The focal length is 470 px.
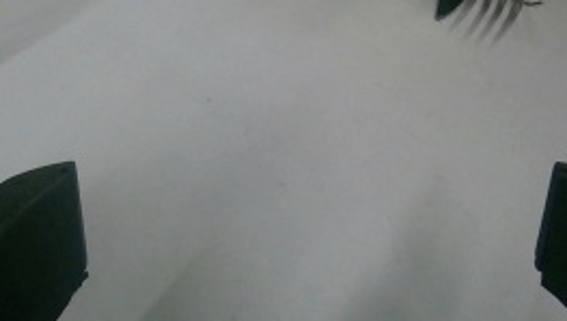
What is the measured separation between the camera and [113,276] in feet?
0.400

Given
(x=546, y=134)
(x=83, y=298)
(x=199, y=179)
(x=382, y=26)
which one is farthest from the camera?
(x=382, y=26)

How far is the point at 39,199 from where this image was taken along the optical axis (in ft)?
0.234

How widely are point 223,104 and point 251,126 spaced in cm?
1.3

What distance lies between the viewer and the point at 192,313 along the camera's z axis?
120mm

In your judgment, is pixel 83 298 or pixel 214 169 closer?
pixel 83 298

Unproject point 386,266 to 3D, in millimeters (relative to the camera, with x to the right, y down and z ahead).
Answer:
(29, 30, 134)

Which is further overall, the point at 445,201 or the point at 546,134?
the point at 546,134

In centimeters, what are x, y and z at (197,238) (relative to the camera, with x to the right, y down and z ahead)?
(-2.4, 2.2, 13.1)

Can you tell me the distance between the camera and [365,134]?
0.159 m

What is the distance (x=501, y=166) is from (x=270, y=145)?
78 mm

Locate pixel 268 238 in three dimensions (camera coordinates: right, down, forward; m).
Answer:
(-0.004, 0.022, 0.134)

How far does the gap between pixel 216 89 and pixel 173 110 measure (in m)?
0.017

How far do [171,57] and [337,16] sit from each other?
0.071 meters

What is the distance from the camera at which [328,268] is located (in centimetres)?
13.1

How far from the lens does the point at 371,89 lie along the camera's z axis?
171 millimetres

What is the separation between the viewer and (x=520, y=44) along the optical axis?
19.7 centimetres

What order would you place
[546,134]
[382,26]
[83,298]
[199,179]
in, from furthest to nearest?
1. [382,26]
2. [546,134]
3. [199,179]
4. [83,298]

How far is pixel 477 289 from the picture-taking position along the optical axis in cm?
13.4

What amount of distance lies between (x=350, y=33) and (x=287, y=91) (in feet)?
0.139

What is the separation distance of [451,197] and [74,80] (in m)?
0.130

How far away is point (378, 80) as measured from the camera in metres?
0.174
